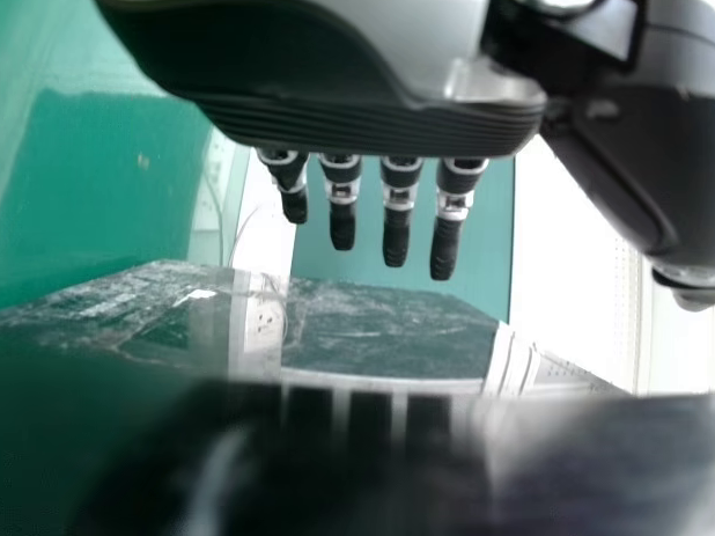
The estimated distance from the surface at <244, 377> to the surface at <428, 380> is 7 centimeters.
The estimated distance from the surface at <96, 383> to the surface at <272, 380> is 6 centimeters.
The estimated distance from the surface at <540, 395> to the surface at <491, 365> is 3 centimeters.
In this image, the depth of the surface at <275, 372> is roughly 15 centimeters.
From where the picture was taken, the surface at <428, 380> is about 16 centimeters away.
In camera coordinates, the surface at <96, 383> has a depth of 12 centimeters.
